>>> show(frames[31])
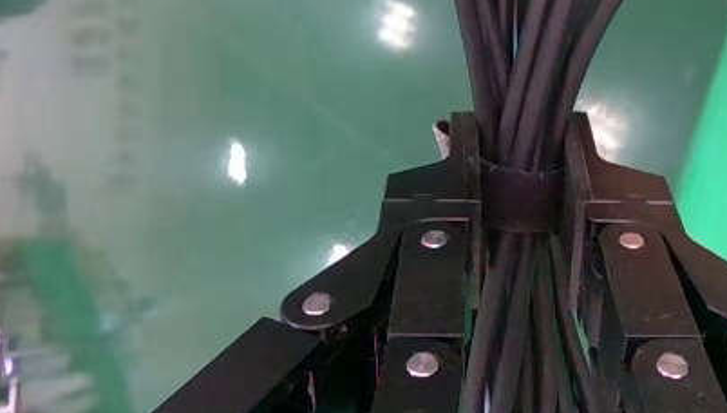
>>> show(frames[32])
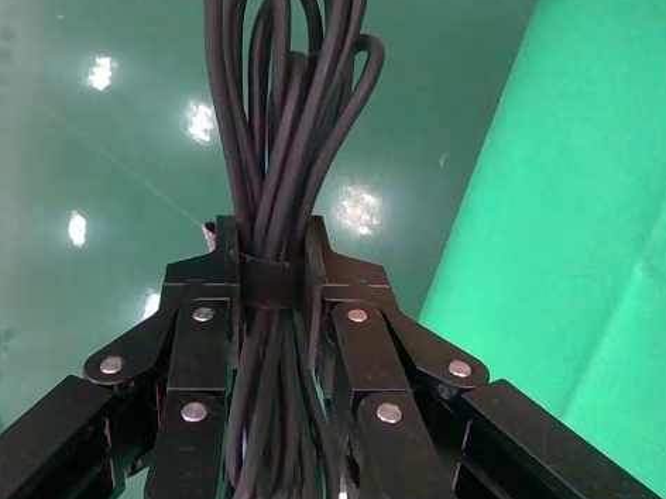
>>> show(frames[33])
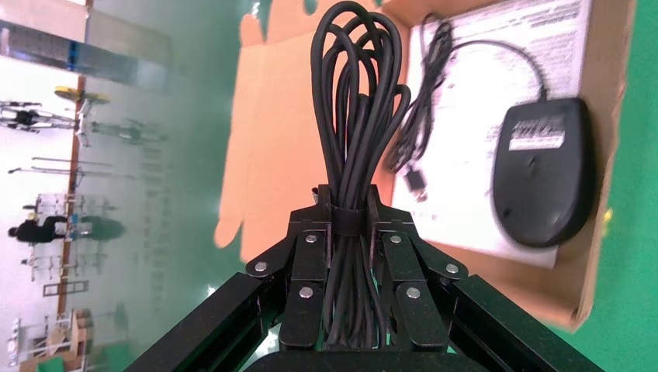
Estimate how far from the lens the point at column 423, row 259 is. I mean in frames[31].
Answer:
Roughly 11.8 cm
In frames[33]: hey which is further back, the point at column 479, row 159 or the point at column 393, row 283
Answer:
The point at column 479, row 159
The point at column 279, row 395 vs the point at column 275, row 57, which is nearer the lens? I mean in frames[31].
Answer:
The point at column 279, row 395
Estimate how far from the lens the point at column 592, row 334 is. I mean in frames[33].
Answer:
Roughly 20.7 cm
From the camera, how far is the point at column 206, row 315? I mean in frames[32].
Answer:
Roughly 11.9 cm
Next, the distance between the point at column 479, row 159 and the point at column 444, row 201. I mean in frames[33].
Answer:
Roughly 4.3 cm
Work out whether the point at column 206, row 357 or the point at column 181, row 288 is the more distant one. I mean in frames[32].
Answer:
The point at column 181, row 288
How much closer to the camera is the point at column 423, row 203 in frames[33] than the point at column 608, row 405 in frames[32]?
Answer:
11.2 cm
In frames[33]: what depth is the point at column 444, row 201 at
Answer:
Roughly 27.4 cm
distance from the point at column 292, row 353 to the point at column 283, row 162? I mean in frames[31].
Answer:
Roughly 68.5 cm
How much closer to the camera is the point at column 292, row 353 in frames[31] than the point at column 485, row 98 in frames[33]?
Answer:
15.0 cm
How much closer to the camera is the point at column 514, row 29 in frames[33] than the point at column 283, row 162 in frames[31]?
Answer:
54.2 cm
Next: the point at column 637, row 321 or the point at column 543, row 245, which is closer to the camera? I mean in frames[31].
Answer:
The point at column 637, row 321
